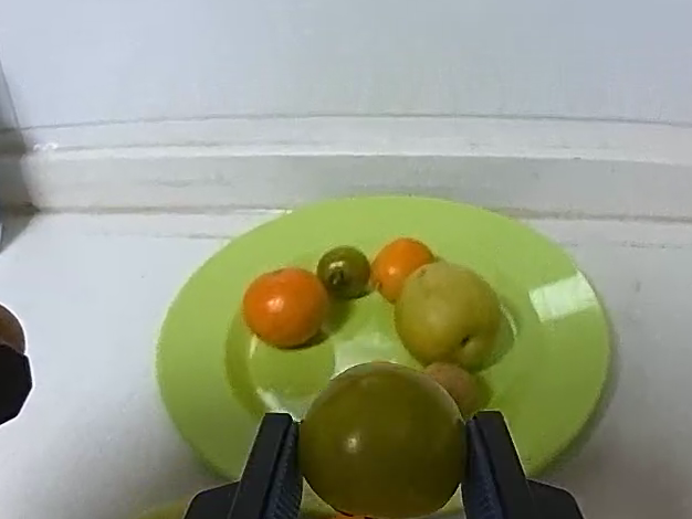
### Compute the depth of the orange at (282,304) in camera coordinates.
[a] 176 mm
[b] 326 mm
[b] 326 mm

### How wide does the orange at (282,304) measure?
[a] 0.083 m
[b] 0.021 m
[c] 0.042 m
[c] 0.042 m

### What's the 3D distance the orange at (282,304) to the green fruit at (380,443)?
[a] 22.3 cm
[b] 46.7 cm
[a] 22.3 cm

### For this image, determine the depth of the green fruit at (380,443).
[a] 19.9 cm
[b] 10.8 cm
[b] 10.8 cm

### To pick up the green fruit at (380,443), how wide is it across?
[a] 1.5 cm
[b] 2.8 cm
[b] 2.8 cm

